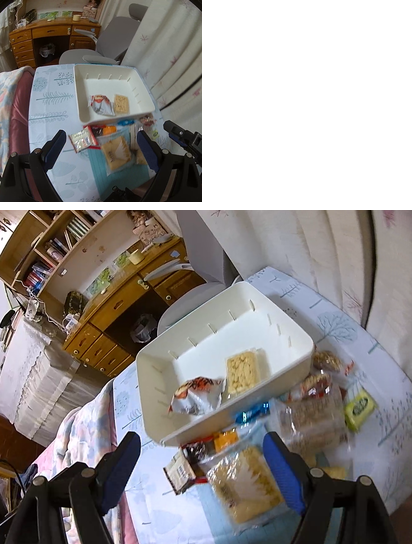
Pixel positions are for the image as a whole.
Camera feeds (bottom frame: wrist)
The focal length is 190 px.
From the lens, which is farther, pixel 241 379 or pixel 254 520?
pixel 241 379

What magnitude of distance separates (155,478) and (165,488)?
36 mm

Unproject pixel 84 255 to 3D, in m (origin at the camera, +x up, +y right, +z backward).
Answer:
(1.051, -1.014, -1.115)

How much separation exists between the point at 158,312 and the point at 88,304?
2.129 feet

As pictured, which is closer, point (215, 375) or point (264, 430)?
point (264, 430)

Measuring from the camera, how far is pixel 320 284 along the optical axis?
0.316 m

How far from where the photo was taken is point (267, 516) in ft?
0.731

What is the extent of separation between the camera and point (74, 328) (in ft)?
3.942

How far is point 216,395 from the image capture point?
0.341 meters

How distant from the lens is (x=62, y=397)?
132.7cm

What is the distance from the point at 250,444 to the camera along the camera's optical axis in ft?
0.938

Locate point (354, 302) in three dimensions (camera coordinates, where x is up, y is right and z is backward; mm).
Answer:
(138, 269, -245)

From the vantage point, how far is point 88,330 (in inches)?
45.28

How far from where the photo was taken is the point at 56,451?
815 millimetres

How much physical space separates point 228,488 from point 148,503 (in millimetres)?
207

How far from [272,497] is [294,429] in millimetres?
108

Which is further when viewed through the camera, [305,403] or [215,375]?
[215,375]
